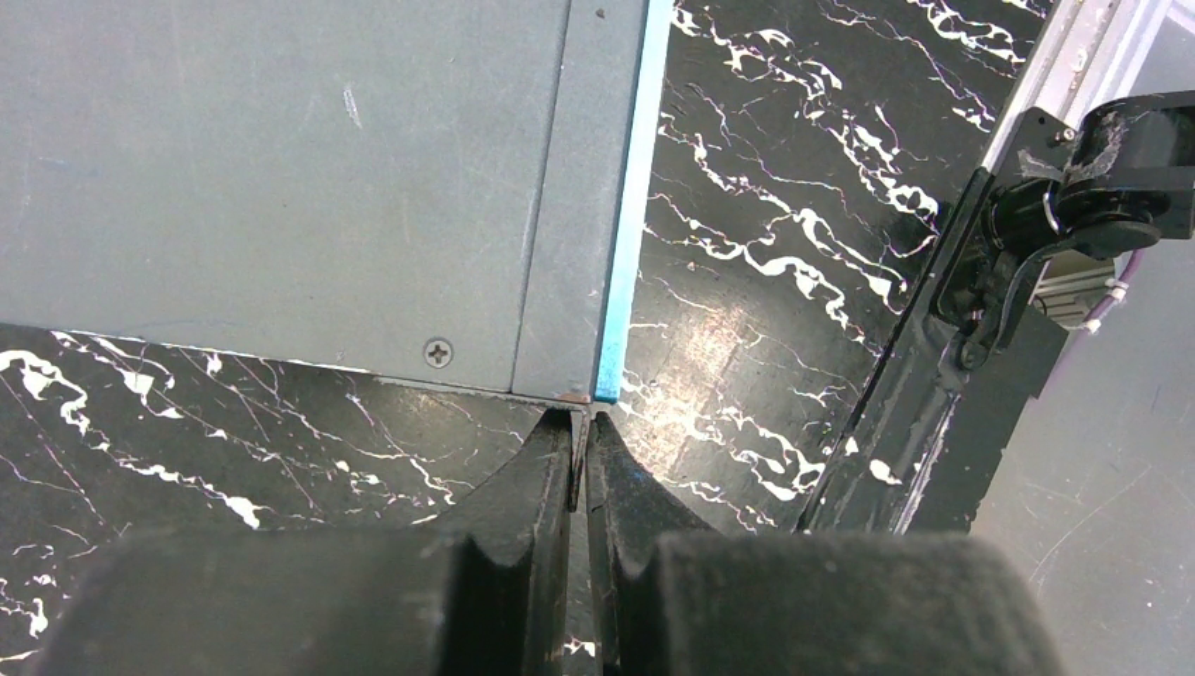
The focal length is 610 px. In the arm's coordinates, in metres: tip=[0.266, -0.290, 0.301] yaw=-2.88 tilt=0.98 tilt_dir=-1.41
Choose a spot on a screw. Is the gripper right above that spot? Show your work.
Screw: at (437, 351)
Where the gripper would land: (521, 409)
Error right in the picture ≈ -0.031 m
Error up in the picture ≈ 0.013 m
Picture right, in the arm's axes = (cos(yaw), sin(yaw)) = (cos(-2.88), sin(-2.88)) = (-0.966, -0.259)
Picture up, in the arm's axes = (-sin(yaw), cos(yaw)) = (0.259, -0.966)
Move = error right · picture right + error up · picture up = -0.031 · (-0.966, -0.259) + 0.013 · (0.259, -0.966) = (0.033, -0.005) m
New position = tip + move = (0.266, -0.290) + (0.033, -0.005) = (0.299, -0.295) m
Length of the move = √(0.033² + (-0.005)²) = 0.033 m
Lined up (within 0.02 m)? 0.033 ≥ 0.02, so no
